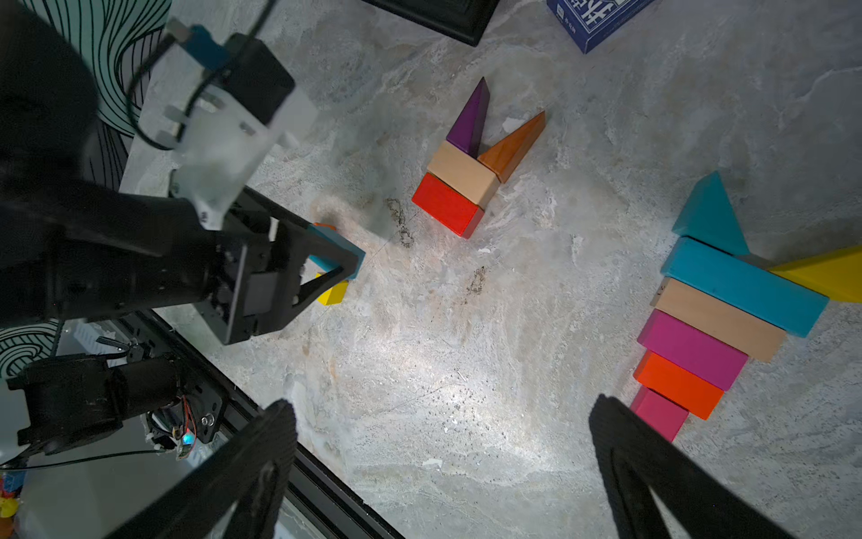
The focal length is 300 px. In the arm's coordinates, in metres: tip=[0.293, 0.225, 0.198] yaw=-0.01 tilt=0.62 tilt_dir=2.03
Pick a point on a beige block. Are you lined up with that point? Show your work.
Beige block: pixel (741, 330)
Spot straight below the gripper: (505, 344)
Error right in the image ≈ 0.166 m
Error up in the image ≈ 0.020 m
Image right, in the arm's axes = (cos(yaw), sin(yaw)) = (cos(-0.01), sin(-0.01)) = (1.000, -0.010)
Image up, in the arm's axes = (-sin(yaw), cos(yaw)) = (0.010, 1.000)
Move = error right * image right + error up * image up = 0.166 * (1.000, -0.010) + 0.020 * (0.010, 1.000) = (0.166, 0.018) m
Target = tip + move = (0.293, 0.225) + (0.166, 0.018) = (0.459, 0.243) m
Distance to move = sqrt(0.166^2 + 0.018^2) = 0.167 m
Lined up (within 0.02 m)? 0.167 >= 0.02, so no
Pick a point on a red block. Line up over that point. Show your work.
Red block: pixel (438, 199)
Spot straight below the gripper: (505, 344)
Error right in the image ≈ -0.055 m
Error up in the image ≈ 0.122 m
Image right, in the arm's axes = (cos(yaw), sin(yaw)) = (cos(-0.01), sin(-0.01)) = (1.000, -0.010)
Image up, in the arm's axes = (-sin(yaw), cos(yaw)) = (0.010, 1.000)
Move = error right * image right + error up * image up = -0.055 * (1.000, -0.010) + 0.122 * (0.010, 1.000) = (-0.054, 0.123) m
Target = tip + move = (0.293, 0.225) + (-0.054, 0.123) = (0.239, 0.348) m
Distance to move = sqrt((-0.054)^2 + 0.123^2) = 0.134 m
Lined up to begin with (within 0.02 m)? 0.134 >= 0.02, so no
